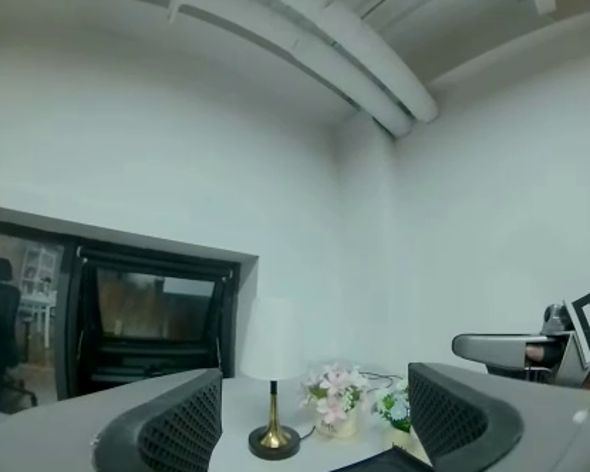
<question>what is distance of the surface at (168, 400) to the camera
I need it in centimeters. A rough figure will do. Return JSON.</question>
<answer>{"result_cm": 5}</answer>
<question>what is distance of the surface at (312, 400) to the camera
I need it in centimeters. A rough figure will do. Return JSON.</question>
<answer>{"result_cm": 47}</answer>
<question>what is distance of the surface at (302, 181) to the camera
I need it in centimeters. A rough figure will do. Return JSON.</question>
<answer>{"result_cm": 140}</answer>
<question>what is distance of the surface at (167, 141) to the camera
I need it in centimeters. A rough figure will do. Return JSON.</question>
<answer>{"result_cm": 96}</answer>
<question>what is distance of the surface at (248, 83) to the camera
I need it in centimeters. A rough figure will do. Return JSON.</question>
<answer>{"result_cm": 133}</answer>
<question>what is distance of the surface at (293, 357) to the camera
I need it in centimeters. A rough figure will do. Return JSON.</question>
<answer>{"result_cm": 42}</answer>
